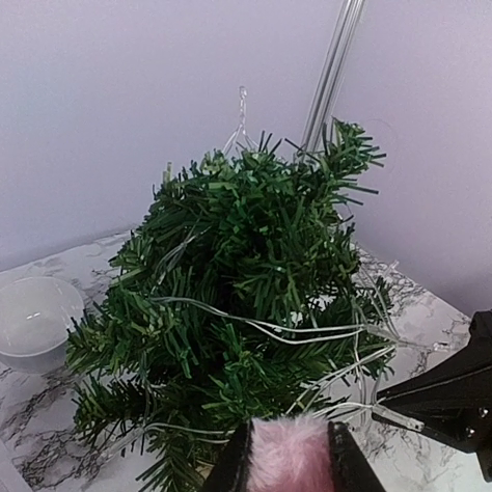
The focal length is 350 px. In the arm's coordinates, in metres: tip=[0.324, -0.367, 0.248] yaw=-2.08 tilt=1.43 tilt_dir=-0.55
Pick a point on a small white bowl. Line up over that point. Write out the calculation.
Small white bowl: at (27, 317)
Spot straight below the gripper: (292, 438)
Error right in the image ≈ -0.253 m
Error up in the image ≈ 0.182 m
Image right, in the arm's axes = (cos(yaw), sin(yaw)) = (cos(-2.08), sin(-2.08)) = (-0.487, -0.873)
Image up, in the arm's axes = (-sin(yaw), cos(yaw)) = (0.873, -0.487)
Move = error right * image right + error up * image up = -0.253 * (-0.487, -0.873) + 0.182 * (0.873, -0.487) = (0.282, 0.132) m
New position = tip + move = (0.324, -0.367) + (0.282, 0.132) = (0.606, -0.235) m
Length of the move = sqrt(0.282^2 + 0.132^2) = 0.311 m
Lined up before moving (within 0.02 m)? 0.311 >= 0.02, so no
